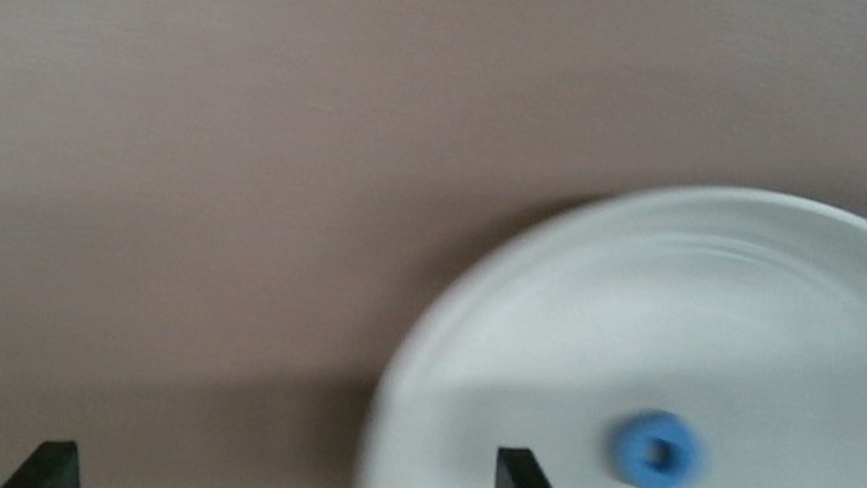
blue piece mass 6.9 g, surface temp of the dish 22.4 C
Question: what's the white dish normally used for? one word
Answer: food

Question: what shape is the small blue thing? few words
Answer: round with a central hole

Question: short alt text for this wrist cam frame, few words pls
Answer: Blue ring on a white plate

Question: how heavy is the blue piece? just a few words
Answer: 6.9 g

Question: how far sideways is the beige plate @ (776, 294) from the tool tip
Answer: 14 centimetres to the right

